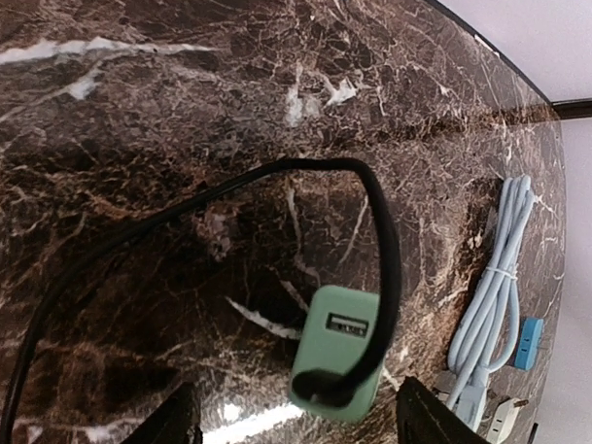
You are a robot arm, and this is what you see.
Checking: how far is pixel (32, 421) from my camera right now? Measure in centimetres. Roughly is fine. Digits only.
7
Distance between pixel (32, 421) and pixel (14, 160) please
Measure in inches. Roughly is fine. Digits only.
3
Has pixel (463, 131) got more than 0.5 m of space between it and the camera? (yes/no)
No.
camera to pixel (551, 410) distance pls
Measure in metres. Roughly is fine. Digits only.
0.54
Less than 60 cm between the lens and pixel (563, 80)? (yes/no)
Yes.
